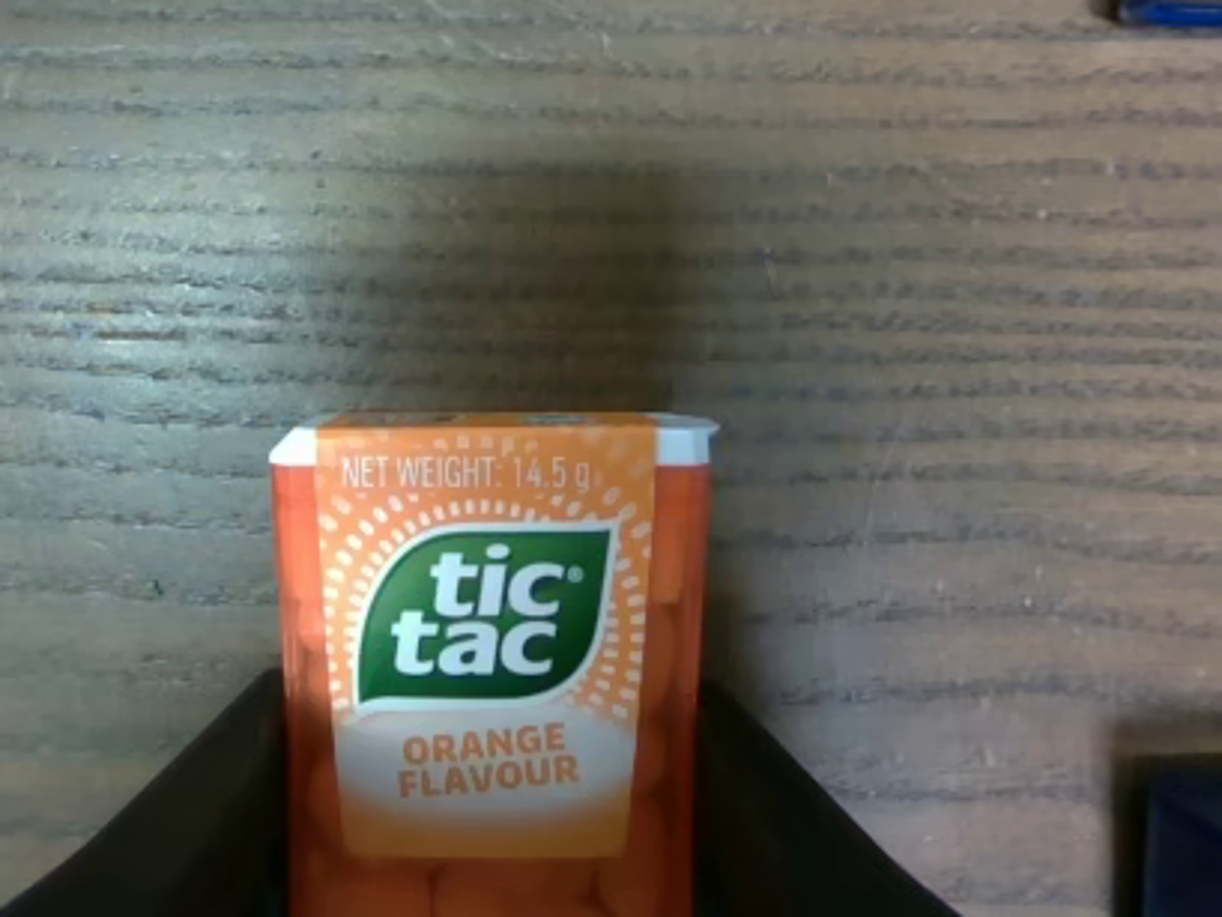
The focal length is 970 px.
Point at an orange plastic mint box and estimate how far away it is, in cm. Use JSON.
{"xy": [488, 533], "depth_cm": 7.1}
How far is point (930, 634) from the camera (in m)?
0.10
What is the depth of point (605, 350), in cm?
9.5
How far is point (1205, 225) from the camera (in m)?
0.10
